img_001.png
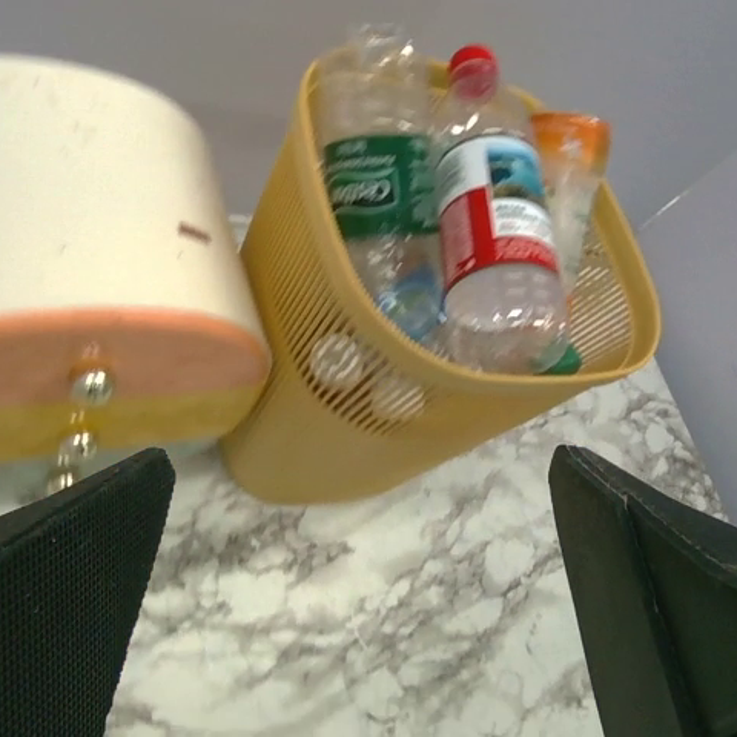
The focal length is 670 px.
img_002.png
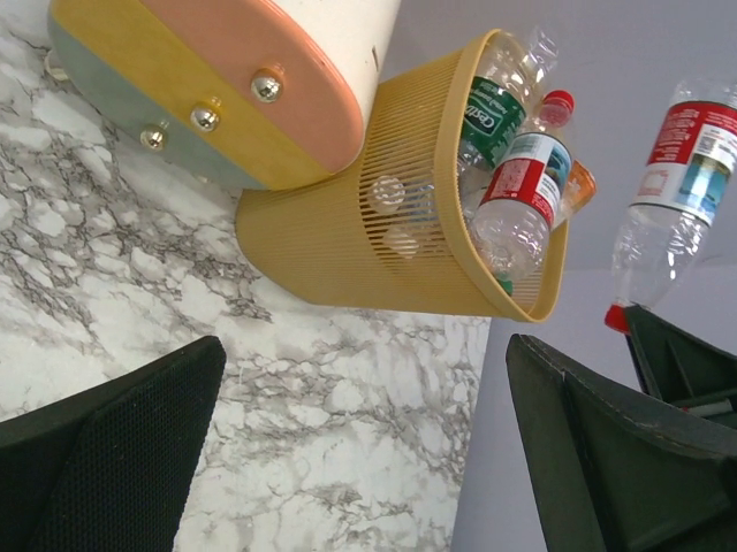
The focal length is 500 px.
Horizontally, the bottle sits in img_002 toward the right.
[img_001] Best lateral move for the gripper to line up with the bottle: right.
